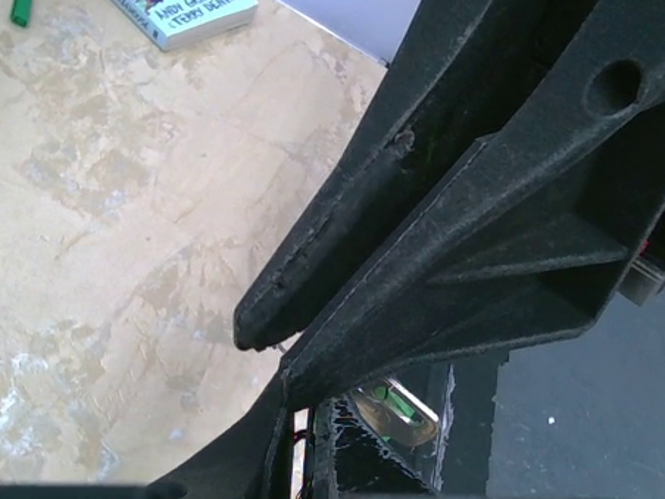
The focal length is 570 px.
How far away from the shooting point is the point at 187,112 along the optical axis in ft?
1.776

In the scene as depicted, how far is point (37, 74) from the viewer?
490 mm

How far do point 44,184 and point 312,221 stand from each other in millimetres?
391

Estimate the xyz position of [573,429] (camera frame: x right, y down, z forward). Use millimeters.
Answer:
(231, 172, 533)

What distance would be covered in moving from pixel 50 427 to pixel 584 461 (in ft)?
1.488

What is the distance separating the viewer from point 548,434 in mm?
516

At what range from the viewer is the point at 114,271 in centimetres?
42.6

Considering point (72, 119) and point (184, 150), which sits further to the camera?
point (184, 150)

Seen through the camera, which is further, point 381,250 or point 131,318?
point 131,318

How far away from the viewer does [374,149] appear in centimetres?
11.3

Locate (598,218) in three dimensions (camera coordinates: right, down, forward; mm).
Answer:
(58, -7, 124)

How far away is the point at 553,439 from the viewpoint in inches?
20.29

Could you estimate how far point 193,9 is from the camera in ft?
1.945

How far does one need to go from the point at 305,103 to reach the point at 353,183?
53.1 cm

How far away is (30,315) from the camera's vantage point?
382 mm

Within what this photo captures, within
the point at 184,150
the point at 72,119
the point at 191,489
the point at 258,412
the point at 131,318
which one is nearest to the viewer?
the point at 191,489

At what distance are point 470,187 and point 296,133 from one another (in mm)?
507

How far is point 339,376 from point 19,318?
1.113ft

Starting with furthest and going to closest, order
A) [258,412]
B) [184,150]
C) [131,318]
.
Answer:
1. [184,150]
2. [131,318]
3. [258,412]

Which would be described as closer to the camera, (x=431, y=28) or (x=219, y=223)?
(x=431, y=28)

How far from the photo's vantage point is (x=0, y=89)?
467 millimetres

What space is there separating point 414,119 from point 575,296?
0.061m

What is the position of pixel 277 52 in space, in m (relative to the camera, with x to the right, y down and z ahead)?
(-0.061, -0.218, 0.649)
